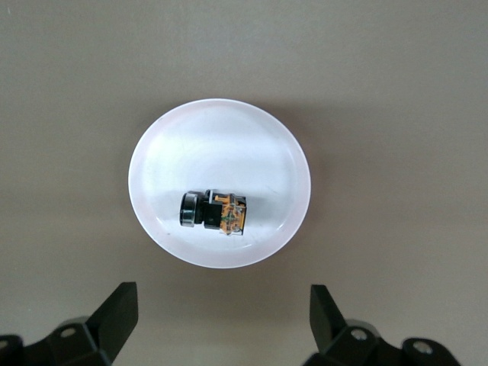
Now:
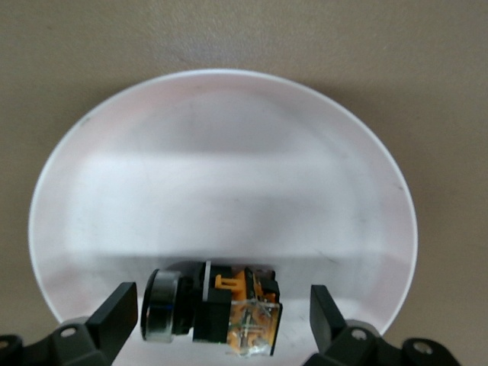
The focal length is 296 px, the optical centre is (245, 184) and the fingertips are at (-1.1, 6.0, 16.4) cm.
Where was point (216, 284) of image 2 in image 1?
[215, 199]
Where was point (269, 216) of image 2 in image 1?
[242, 167]
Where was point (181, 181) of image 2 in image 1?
[199, 148]
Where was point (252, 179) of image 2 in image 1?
[234, 148]
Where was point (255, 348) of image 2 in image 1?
[233, 231]
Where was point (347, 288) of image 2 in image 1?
[282, 207]
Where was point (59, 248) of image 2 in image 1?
[139, 182]
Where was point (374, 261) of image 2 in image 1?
[294, 192]
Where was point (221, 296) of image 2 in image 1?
[218, 202]
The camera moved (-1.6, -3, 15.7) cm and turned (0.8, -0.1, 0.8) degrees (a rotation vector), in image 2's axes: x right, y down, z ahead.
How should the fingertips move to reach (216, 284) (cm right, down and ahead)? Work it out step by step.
In image 1: (215, 199)
Lens distortion: small
With the camera's turn undone = (215, 199) rotated by (-0.8, 0.1, -0.8) degrees = (216, 204)
Disparity in y = 204 - 284 = -80 px
Pixels from centre = 204 - 184 = 20 px
Depth = (focal length * move down - pixels from centre * move ahead) / disparity = (296 * (-3) - 20 * 15.7) / (-80) = (-888 - 314) / (-80) = -1202 / (-80) = 15.0 cm
Right of the camera = (x - centre x) * depth / focal length = (216 - 245) * 15.0 / 296 = -1.5 cm
Down from the camera = (y - centre y) * depth / focal length = (284 - 184) * 15.0 / 296 = 5.1 cm
Offset = (right, down, depth) - fingertips = (-1.5, 5.1, 15.0) - (-1.1, 6.0, 16.4) = (-0.4, -0.9, -1.4) cm
Between the fingers? maybe
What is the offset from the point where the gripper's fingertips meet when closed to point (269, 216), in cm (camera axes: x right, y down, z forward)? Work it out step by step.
In image 1: (242, 167)
Lens distortion: small
With the camera's turn undone = (242, 167) rotated by (-0.8, 0.1, -0.8) degrees = (242, 171)
Disparity in y = 171 - 216 = -45 px
Pixels from centre = 171 - 184 = -13 px
Depth = (focal length * move down - pixels from centre * move ahead) / disparity = (296 * (-3) - (-13) * 15.7) / (-45) = (-888 - (-204.1)) / (-45) = -683.9 / (-45) = 15.2 cm
Right of the camera = (x - centre x) * depth / focal length = (269 - 245) * 15.2 / 296 = 1.2 cm
Down from the camera = (y - centre y) * depth / focal length = (216 - 184) * 15.2 / 296 = 1.6 cm
Offset = (right, down, depth) - fingertips = (1.2, 1.6, 15.2) - (-1.1, 6.0, 16.4) = (2.3, -4.4, -1.2) cm
Between the fingers? no
